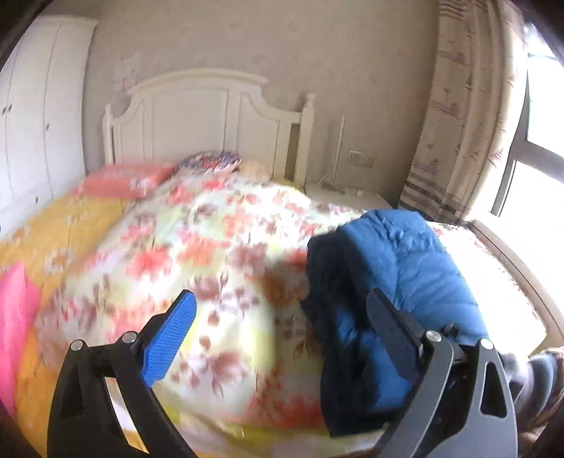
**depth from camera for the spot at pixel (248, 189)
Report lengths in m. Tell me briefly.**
About 0.54 m from the camera.

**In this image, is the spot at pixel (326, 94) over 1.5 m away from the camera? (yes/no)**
No.

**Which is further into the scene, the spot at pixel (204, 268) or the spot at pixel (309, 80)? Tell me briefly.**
Looks like the spot at pixel (309, 80).

